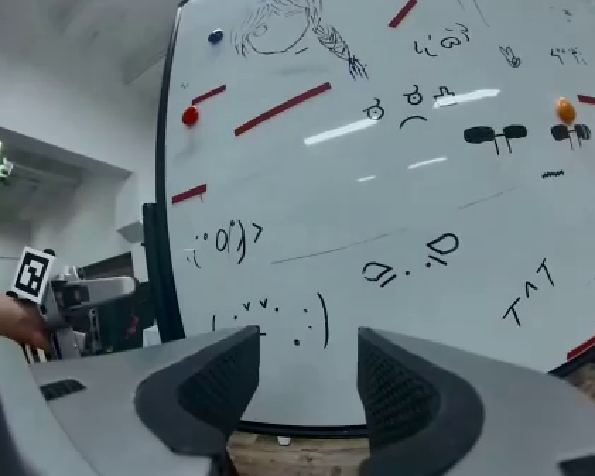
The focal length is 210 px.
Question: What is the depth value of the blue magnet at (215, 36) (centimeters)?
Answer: 27.3 centimeters, roughly.

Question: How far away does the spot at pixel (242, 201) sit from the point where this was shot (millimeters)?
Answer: It's about 238 millimeters away.

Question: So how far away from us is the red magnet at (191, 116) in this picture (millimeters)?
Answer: 269 millimeters from the camera.

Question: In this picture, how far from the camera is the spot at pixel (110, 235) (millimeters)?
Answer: Close to 2272 millimeters.

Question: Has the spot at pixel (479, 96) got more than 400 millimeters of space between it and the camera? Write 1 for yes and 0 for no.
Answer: 0

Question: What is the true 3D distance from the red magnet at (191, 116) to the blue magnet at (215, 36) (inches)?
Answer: Looks like 6.8 inches.

